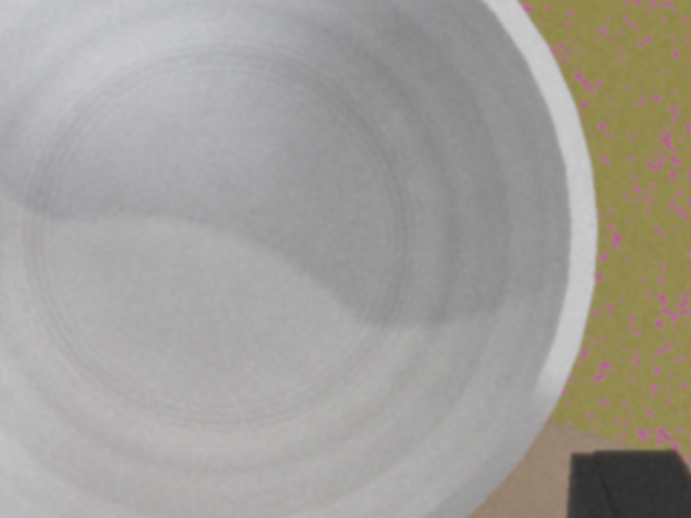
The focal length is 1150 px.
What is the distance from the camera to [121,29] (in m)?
0.14

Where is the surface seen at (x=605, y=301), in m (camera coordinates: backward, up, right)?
(-0.158, -0.006, 0.036)

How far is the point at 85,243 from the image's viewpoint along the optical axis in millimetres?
143

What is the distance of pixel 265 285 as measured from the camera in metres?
0.15

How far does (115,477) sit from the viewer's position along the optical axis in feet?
0.44

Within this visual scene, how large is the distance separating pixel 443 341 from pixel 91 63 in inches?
2.16

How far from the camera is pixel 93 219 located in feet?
0.47

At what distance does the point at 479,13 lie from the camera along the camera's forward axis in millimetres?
130

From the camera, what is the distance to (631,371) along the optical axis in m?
0.16

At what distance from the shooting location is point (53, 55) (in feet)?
0.45

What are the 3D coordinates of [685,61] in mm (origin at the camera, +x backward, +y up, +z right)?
(-162, 28, 48)
